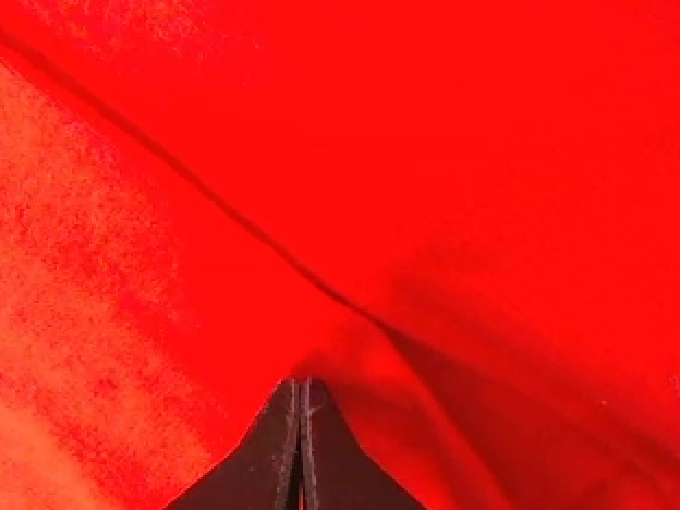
1. Is the spot at pixel (77, 417) further back in the scene than the spot at pixel (589, 166)?
yes
2. Is the spot at pixel (330, 260) further back in the scene than the spot at pixel (314, 460)?
yes
3. So is the spot at pixel (539, 356) further from the camera than 300 millimeters, would you say?
no
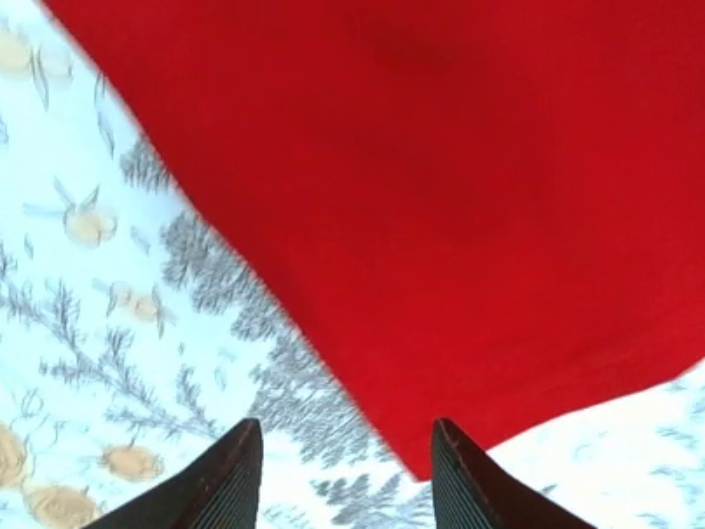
4. Is the spot at pixel (454, 274) further back in the scene than the spot at pixel (266, 503)?
no
5. Is the spot at pixel (494, 323) further back in the scene than the spot at pixel (168, 41)?
yes
6. So is the spot at pixel (498, 339) further from the camera than 440 millimeters, would you say?
no
